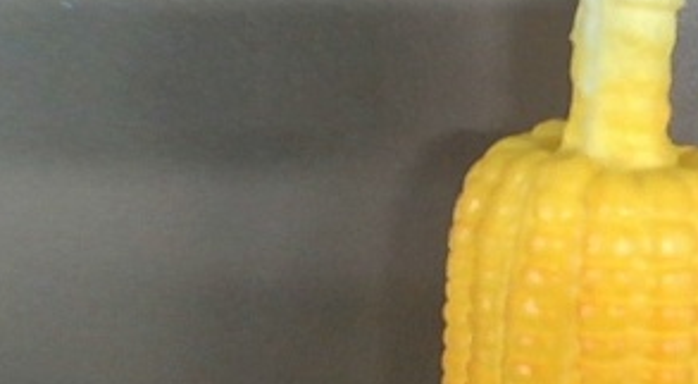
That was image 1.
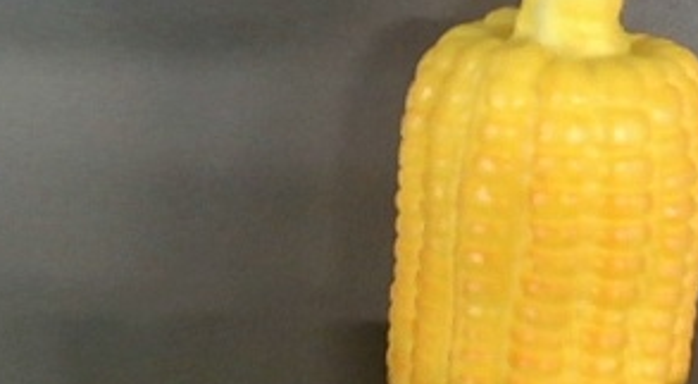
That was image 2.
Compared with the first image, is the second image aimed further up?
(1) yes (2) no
2
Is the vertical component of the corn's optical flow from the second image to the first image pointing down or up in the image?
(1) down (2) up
1
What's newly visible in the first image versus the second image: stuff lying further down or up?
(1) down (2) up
2
